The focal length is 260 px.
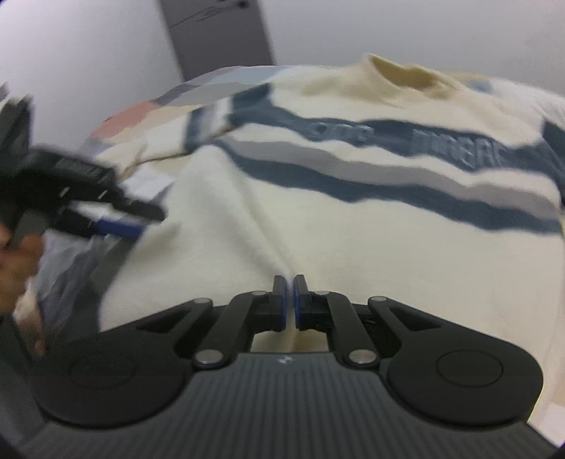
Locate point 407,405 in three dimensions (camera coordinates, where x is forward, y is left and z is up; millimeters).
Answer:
(39, -25, -37)

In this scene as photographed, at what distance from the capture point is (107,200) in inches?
7.74

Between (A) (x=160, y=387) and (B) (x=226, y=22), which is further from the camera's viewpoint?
(B) (x=226, y=22)

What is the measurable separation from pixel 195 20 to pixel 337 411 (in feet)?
6.551

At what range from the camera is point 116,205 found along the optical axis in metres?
0.202

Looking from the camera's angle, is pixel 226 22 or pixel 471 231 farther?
pixel 226 22

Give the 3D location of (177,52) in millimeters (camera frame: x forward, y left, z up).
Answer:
(1633, 848, 1305)

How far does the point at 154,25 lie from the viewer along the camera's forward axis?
1396 mm

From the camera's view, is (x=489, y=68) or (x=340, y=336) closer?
(x=340, y=336)

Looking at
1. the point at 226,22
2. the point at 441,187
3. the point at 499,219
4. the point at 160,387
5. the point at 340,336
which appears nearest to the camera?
the point at 160,387

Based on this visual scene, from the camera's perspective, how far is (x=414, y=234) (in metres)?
0.178

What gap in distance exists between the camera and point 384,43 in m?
0.914

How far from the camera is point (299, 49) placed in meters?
1.175

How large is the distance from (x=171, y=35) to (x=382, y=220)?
2.170 m

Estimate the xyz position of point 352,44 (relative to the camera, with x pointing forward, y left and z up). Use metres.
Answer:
(1.006, -0.311, 0.814)

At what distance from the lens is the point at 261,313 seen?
0.092 meters

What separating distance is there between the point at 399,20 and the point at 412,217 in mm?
1093

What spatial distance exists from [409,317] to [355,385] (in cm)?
4.1

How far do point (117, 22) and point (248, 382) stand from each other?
2166 mm

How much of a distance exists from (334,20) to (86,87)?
157.1 cm

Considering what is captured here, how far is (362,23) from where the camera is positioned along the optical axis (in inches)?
35.38

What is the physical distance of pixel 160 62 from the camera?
5.178ft

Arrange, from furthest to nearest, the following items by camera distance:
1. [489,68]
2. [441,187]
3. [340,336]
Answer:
[489,68] → [441,187] → [340,336]
